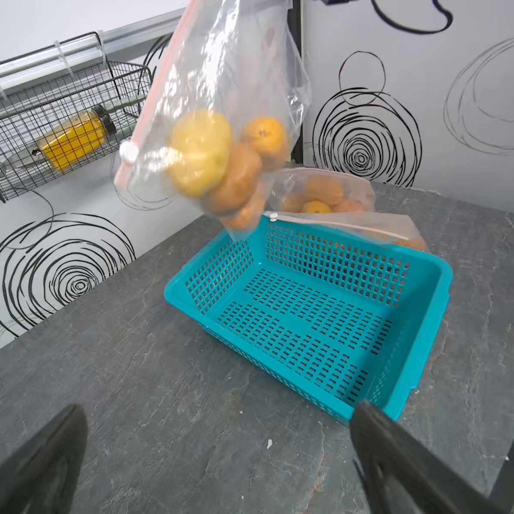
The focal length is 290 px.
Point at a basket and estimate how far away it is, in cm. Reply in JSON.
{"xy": [327, 304], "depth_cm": 50.7}
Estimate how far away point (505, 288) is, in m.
0.455
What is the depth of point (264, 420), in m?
0.396
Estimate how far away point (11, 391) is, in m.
0.525
